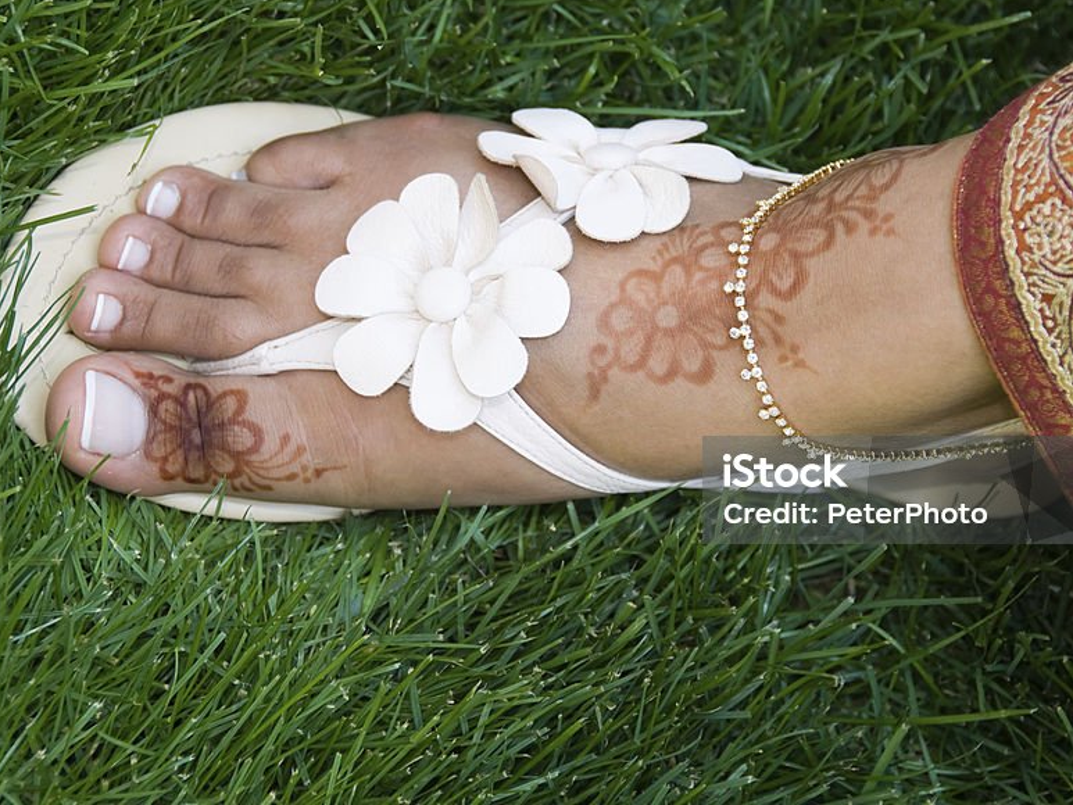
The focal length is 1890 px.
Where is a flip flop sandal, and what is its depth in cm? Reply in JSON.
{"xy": [393, 274], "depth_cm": 42.4}
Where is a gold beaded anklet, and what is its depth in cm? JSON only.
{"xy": [755, 360], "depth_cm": 41.0}
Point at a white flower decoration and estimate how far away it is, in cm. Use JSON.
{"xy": [612, 167], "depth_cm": 43.1}
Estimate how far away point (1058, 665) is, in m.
0.45
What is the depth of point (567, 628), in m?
0.43
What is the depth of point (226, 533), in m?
0.43
